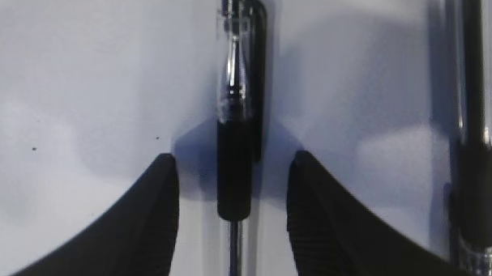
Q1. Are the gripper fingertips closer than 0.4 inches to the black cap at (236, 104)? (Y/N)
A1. N

